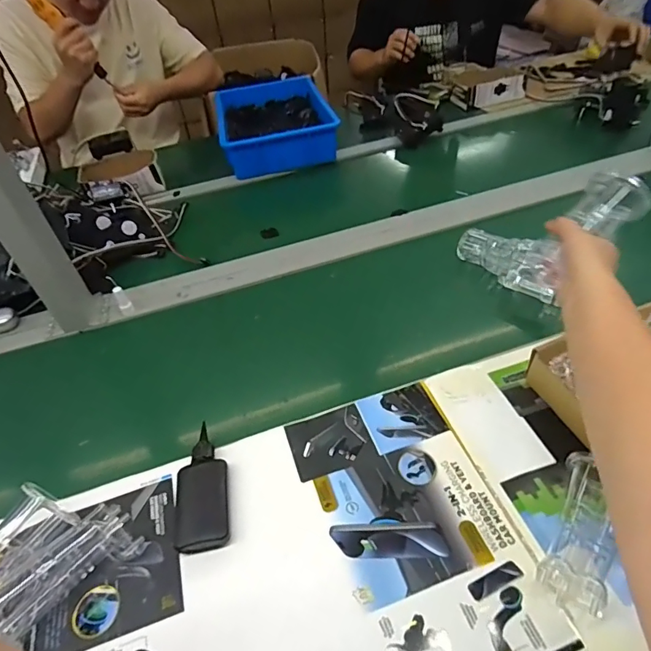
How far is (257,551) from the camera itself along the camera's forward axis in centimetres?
45.6

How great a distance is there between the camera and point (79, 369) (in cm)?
72.3

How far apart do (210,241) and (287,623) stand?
0.845 meters

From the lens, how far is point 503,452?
0.506 meters

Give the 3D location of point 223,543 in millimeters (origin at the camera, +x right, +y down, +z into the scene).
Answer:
(-102, 219, 452)

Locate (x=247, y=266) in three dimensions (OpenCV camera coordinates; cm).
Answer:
(-14.0, -10.6, 80.9)

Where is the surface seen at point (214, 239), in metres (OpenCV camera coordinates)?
(-0.266, -0.205, 1.078)

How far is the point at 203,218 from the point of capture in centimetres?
102.2

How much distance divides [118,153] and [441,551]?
1.132 meters

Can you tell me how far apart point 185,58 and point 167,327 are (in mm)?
1012

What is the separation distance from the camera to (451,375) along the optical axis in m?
0.584

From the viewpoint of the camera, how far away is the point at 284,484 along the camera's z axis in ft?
1.639

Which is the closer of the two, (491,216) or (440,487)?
(440,487)

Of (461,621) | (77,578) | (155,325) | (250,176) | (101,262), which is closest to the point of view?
(461,621)

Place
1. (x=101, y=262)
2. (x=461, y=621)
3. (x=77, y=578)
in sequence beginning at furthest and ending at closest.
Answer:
(x=101, y=262), (x=77, y=578), (x=461, y=621)

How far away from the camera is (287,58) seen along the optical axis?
5.526 feet

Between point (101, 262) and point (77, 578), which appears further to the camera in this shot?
point (101, 262)

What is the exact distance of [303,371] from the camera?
2.599ft

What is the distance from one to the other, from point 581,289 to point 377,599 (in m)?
0.341

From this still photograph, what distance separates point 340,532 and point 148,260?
0.649 meters

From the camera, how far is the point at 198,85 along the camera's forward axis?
49.90 inches

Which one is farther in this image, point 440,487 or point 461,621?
point 440,487

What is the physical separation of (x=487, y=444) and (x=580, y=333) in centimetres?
17.8
